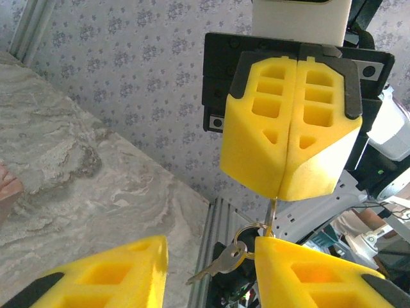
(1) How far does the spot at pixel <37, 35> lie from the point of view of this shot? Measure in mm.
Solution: 707 millimetres.
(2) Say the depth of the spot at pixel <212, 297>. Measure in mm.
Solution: 484 millimetres.
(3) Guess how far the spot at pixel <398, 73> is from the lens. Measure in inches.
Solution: 25.4 inches.
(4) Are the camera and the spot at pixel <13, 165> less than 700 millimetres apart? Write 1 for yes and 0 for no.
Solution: 1
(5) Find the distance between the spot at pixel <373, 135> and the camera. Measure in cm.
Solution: 32.5 centimetres.
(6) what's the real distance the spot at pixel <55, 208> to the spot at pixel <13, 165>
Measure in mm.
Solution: 108 millimetres.
